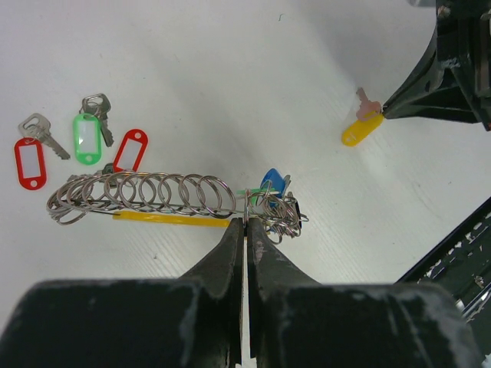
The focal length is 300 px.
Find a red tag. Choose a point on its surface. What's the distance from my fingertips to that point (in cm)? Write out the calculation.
Where the fingertips would meet: at (245, 222), depth ≈ 14.9 cm
Red tag: at (28, 149), depth ≈ 27.4 cm
Forward = object depth - fingertip depth = 27.4 - 14.9 = 12.5 cm
Right of the fingertips ≈ -20.3 cm
Down from the fingertips ≈ -5.1 cm
Distance = sqrt(forward^2 + right^2 + down^2) = sqrt(12.5^2 + (-20.3)^2 + (-5.1)^2) = 24.4 cm
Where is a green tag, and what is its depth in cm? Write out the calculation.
Location: (86, 123)
Edge pixels: (85, 113), (89, 164)
Size in pixels = sqrt((89 - 85)^2 + (164 - 113)^2) = 51 px
Real size ≈ 4.9 cm
Distance = focal length * real size / size in pixels = 300 * 4.9 / 51 = 28.8 cm
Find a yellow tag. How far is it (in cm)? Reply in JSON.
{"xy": [358, 129], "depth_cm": 31.8}
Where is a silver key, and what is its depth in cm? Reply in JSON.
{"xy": [36, 126], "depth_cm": 27.7}
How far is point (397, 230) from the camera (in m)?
0.323
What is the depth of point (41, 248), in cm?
27.0
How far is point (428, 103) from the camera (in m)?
0.243
